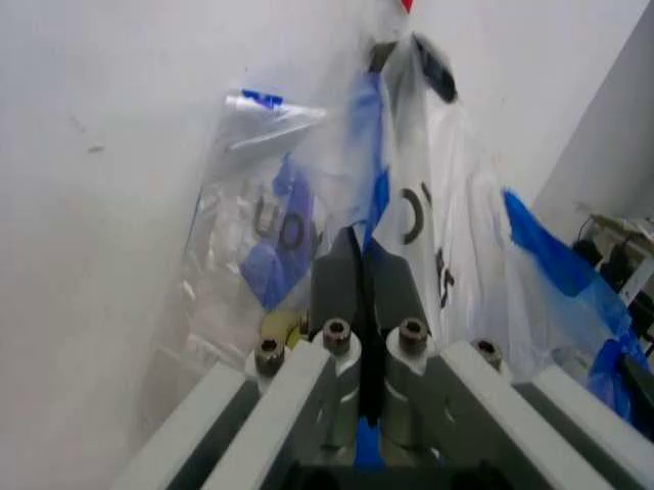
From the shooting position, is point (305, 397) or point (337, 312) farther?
point (337, 312)

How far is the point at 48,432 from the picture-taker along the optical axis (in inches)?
14.72

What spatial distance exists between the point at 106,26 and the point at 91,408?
320 millimetres

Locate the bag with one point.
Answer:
(450, 235)

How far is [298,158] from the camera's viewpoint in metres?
0.358

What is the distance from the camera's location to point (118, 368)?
381 millimetres

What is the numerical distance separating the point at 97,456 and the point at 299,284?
31.9 cm

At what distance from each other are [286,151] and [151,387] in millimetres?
244

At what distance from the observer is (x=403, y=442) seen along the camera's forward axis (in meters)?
0.089

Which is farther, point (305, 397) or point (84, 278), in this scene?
point (84, 278)

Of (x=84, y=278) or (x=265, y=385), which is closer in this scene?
(x=265, y=385)

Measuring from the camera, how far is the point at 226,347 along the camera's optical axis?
1.169 feet

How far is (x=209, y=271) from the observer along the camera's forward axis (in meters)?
0.353

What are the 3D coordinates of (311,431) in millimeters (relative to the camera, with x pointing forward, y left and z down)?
(71, 3, 30)

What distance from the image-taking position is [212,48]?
296 mm

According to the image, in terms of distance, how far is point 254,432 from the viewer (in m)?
0.060

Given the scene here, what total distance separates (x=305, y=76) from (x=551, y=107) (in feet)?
1.546

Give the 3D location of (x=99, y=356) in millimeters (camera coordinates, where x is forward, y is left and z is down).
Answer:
(366, 251, 91)
